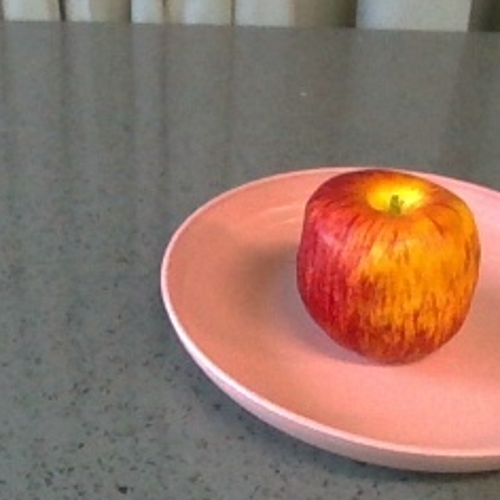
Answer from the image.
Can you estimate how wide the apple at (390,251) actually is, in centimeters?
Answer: 6.5
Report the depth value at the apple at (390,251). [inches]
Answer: 11.7
